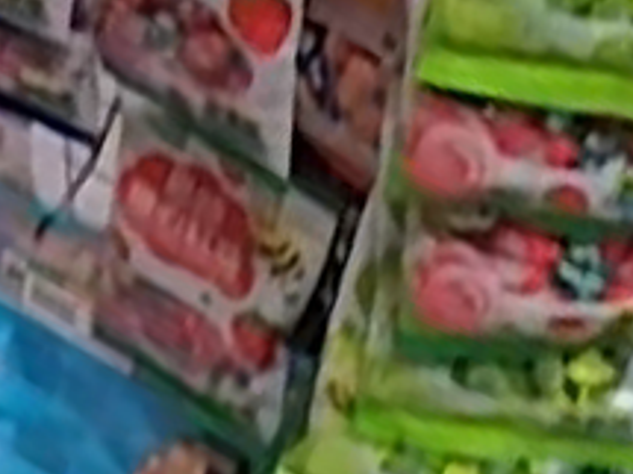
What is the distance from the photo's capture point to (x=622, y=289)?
779 millimetres

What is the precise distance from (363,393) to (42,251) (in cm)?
30.2

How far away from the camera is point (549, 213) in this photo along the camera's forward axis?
74.5 cm

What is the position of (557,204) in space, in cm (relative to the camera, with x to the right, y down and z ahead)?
(9.1, -1.2, 74.2)

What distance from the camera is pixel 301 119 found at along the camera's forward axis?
2.861 ft

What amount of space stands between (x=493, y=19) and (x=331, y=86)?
0.570 feet

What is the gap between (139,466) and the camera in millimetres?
1172

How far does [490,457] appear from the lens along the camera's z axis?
0.875 m

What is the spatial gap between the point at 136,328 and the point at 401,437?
0.230 m

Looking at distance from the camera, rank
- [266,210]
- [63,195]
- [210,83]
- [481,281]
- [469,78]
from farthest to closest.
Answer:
1. [63,195]
2. [266,210]
3. [210,83]
4. [481,281]
5. [469,78]

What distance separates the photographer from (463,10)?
0.692 m

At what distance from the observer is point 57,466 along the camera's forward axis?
1.257 m

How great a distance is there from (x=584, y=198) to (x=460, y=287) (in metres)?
0.073

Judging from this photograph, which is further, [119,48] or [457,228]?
[119,48]

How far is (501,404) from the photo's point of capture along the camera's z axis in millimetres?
850

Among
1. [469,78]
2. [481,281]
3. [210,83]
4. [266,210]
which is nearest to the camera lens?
[469,78]

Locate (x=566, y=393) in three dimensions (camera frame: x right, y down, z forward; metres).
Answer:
(0.106, 0.066, 0.834)

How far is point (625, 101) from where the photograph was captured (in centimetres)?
69.6

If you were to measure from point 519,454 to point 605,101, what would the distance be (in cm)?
22.7

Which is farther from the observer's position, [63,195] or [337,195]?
[63,195]

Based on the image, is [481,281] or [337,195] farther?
[337,195]

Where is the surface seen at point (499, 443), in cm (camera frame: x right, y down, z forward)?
(8.0, 9.1, 87.0)

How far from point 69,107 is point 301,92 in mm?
178
